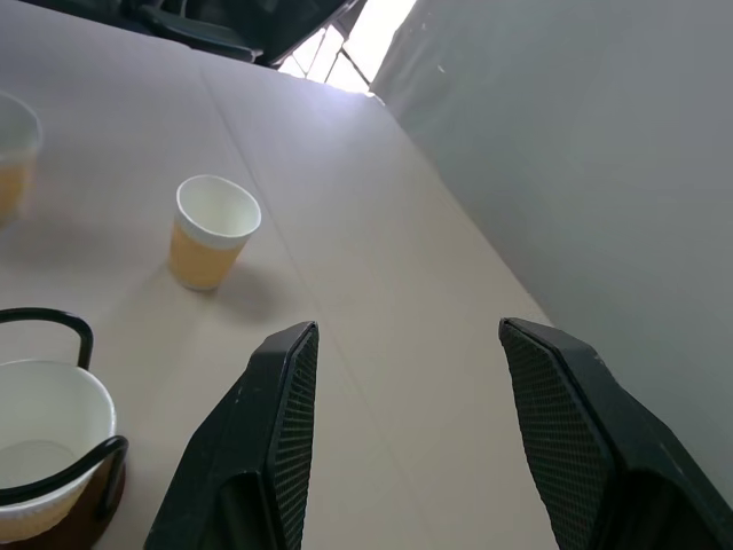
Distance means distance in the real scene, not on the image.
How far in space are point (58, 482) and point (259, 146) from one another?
0.53 metres

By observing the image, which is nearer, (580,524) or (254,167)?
(580,524)

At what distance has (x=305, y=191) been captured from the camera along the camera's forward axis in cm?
61.5

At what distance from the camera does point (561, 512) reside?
7.4 centimetres

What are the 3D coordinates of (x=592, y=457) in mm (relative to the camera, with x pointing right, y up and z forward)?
(33, -26, 64)

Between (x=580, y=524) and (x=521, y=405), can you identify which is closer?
(x=580, y=524)

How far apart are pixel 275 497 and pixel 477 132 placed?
89.6 cm

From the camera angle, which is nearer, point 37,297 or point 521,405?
point 521,405

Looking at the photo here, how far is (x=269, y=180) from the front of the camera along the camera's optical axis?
592 mm

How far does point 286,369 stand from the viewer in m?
0.08

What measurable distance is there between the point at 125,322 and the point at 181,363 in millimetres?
57

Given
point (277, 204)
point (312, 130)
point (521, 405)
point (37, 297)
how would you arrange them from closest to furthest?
1. point (521, 405)
2. point (37, 297)
3. point (277, 204)
4. point (312, 130)

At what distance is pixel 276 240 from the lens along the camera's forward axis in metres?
0.52

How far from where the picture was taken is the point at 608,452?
6.2 cm

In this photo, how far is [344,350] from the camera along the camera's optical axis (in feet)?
1.53

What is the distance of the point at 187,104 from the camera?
2.009ft

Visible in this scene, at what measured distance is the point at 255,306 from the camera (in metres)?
0.44

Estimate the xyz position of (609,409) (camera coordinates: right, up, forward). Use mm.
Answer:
(37, -20, 66)

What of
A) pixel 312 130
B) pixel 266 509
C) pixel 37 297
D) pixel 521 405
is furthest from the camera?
pixel 312 130

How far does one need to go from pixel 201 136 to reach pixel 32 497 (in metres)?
0.49

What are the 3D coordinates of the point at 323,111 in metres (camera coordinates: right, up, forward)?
(-0.067, 0.296, 0.818)
